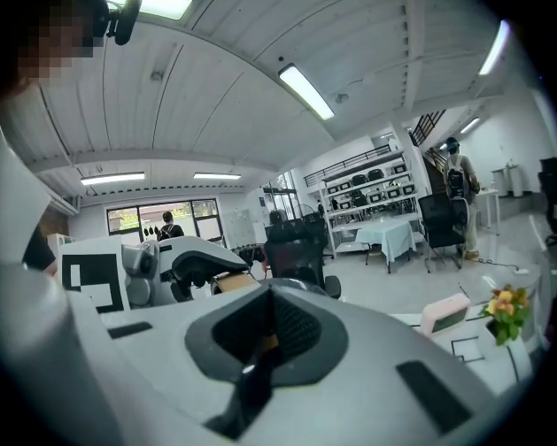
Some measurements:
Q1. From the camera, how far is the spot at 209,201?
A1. 4.31 m.

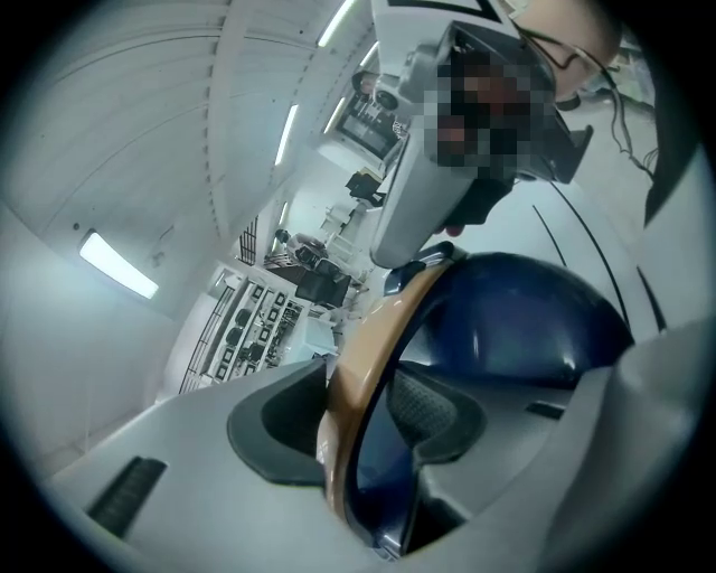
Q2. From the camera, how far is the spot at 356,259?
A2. 3.84 m.

